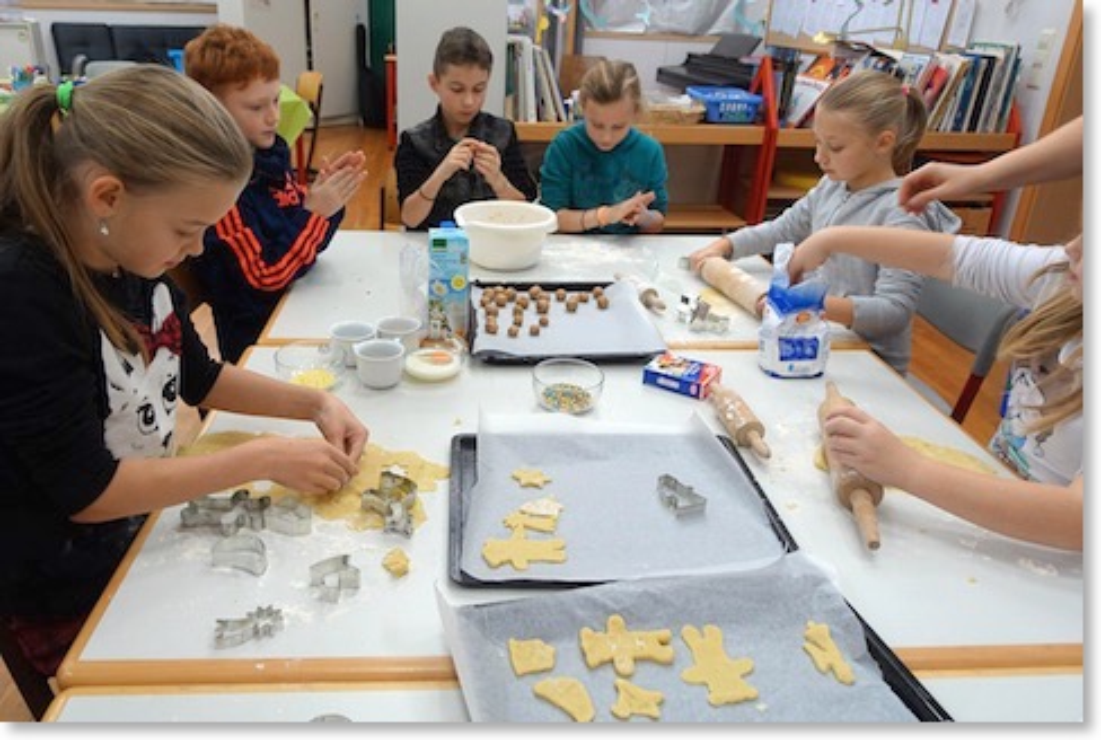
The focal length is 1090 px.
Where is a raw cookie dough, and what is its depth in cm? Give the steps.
Location: (350, 490)
Edges: (181, 454), (432, 490)
Size in the image = sqrt((432 - 181)**2 + (490 - 454)**2) = 254 px
Physical size ~ 32.8 cm
Distance = focal length * physical size / size in the image = 1090 * 32.8 / 254 = 140.8 cm
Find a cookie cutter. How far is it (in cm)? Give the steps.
Location: (226, 513)
Edges: (181, 515), (269, 504)
Size in the image = sqrt((269 - 181)**2 + (515 - 504)**2) = 89 px
Physical size ~ 10.5 cm
Distance = focal length * physical size / size in the image = 1090 * 10.5 / 89 = 128.6 cm
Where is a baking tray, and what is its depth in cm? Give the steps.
Location: (675, 612)
Edges: (450, 639), (905, 666)
Size in the image = sqrt((905 - 450)**2 + (666 - 639)**2) = 456 px
Physical size ~ 47.9 cm
Distance = focal length * physical size / size in the image = 1090 * 47.9 / 456 = 114.5 cm
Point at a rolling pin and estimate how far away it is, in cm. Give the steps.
Location: (851, 479)
Edges: (826, 382), (874, 549)
Size in the image = sqrt((874 - 826)**2 + (549 - 382)**2) = 174 px
Physical size ~ 22.0 cm
Distance = focal length * physical size / size in the image = 1090 * 22.0 / 174 = 137.8 cm
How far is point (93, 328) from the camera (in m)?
1.299
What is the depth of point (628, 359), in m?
1.789
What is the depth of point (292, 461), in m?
1.339
